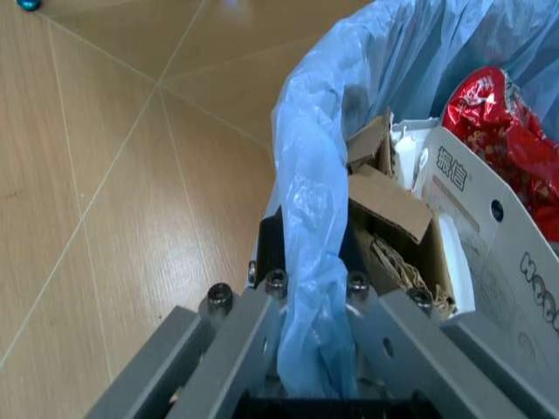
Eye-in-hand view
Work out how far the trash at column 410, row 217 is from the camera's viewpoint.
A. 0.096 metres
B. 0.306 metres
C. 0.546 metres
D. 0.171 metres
A. 0.096 metres
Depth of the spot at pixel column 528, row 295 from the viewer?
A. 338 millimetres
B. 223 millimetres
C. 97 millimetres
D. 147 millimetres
C. 97 millimetres
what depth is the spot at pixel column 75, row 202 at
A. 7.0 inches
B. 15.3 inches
B. 15.3 inches
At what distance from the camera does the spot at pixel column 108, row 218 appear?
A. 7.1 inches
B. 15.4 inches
B. 15.4 inches
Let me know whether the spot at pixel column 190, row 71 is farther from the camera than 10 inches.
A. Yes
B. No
A. Yes
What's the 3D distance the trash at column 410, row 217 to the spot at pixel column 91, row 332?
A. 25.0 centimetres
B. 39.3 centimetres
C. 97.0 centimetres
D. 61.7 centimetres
B. 39.3 centimetres
